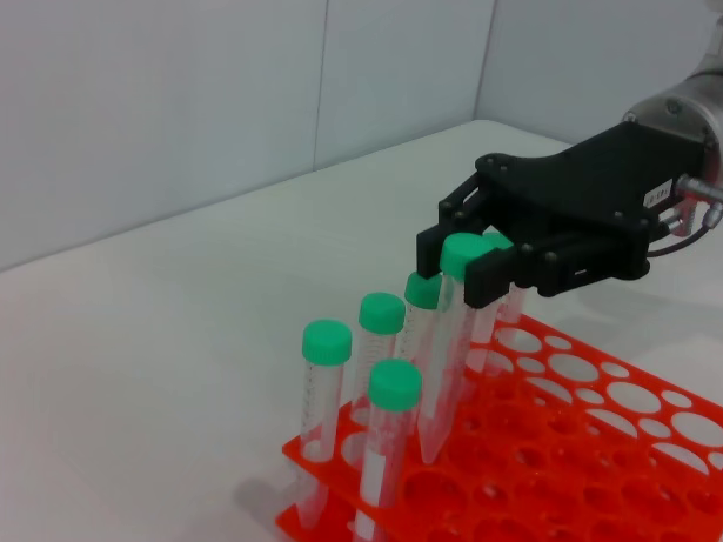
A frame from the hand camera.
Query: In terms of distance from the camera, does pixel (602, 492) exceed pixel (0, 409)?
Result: No
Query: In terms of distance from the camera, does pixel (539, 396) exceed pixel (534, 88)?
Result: No
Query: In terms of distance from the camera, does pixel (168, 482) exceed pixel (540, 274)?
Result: Yes
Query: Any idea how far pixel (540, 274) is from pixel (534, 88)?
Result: Best guess: 76.8cm.
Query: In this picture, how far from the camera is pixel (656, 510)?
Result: That's 34.3cm.
